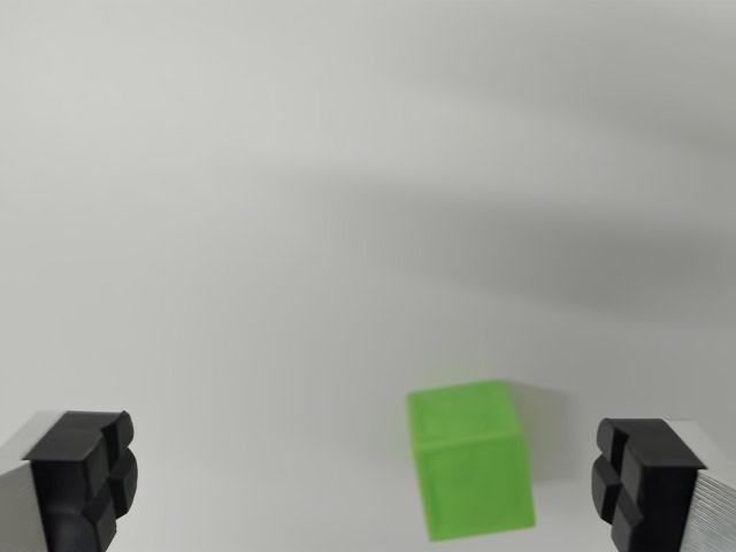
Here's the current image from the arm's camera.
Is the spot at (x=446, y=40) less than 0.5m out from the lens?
yes
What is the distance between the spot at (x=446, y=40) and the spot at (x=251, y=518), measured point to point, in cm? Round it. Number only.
29
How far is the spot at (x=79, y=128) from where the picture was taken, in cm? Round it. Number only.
29
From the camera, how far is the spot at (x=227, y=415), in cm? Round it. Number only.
33
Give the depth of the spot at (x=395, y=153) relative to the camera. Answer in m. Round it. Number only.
0.29
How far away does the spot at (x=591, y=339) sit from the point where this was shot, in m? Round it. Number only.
0.31
